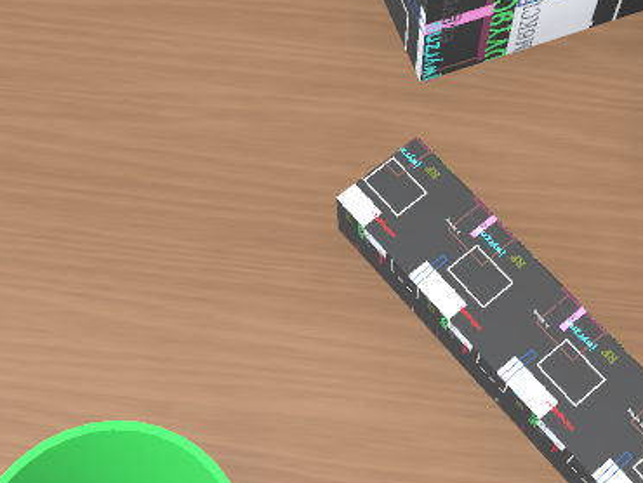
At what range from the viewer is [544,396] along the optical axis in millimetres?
422

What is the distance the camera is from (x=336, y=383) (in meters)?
0.463

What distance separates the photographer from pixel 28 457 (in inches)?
14.50

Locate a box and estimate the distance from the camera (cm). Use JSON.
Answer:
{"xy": [543, 358], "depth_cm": 42.7}

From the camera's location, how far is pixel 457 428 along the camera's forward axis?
45.4 cm

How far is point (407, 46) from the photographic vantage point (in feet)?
1.695

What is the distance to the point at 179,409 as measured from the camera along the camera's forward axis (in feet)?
1.514

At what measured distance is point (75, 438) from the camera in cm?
37.1

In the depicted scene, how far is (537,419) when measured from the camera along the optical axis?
0.422m
